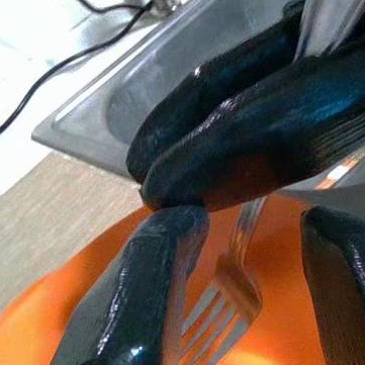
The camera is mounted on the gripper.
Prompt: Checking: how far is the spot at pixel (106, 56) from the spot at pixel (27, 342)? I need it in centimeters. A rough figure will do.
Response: Roughly 42 centimeters in a straight line.

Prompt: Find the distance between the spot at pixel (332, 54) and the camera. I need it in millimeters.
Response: The camera is 87 millimeters from the spot at pixel (332, 54).

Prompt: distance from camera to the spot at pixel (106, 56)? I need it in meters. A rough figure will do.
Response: It's about 0.53 meters away.

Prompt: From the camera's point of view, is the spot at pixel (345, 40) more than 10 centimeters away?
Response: no

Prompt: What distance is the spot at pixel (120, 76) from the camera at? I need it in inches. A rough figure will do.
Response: The spot at pixel (120, 76) sits about 19 inches away.

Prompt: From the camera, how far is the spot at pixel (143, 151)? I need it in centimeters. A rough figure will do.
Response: Estimated at 12 centimeters.

